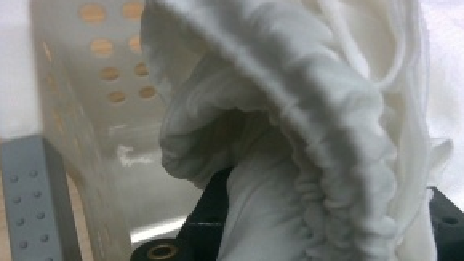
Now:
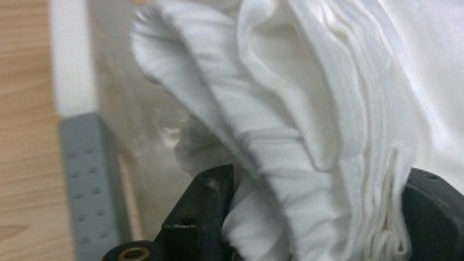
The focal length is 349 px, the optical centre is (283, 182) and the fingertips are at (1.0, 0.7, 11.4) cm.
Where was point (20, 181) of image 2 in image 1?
out of view
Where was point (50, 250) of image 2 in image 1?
out of view
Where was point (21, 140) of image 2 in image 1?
out of view
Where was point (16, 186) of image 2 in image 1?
out of view
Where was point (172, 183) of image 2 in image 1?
[128, 202]
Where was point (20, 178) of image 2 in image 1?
out of view
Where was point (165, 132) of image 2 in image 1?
[122, 150]
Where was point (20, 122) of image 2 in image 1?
out of view
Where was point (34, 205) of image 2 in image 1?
out of view
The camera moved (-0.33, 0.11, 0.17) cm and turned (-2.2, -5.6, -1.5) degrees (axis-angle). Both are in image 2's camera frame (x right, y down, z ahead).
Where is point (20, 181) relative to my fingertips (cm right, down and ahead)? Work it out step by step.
Match in image 1: out of view, so can't triangulate
Depth by eye ≈ 16.7 cm
Right of the camera ≈ -12.8 cm
Down from the camera ≈ -0.1 cm
From the fingertips = (right, down, depth) − fingertips = (-12.8, -0.1, 16.7) − (1.0, 0.7, 11.4) = (-13.8, -0.8, 5.3) cm
If I closed now, would that point be between the fingertips? no
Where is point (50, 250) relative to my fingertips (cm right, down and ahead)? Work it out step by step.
Match in image 1: out of view, so can't triangulate
Depth by eye ≈ 15.7 cm
Right of the camera = (x − centre x) × depth ÷ focal length = (50 − 283) × 15.7 ÷ 349 = -10.5 cm
Down from the camera = (y − centre y) × depth ÷ focal length = (250 − 182) × 15.7 ÷ 349 = 3.1 cm
From the fingertips = (right, down, depth) − fingertips = (-10.5, 3.1, 15.7) − (1.0, 0.7, 11.4) = (-11.5, 2.4, 4.3) cm
If I closed now, would that point be between the fingertips? no
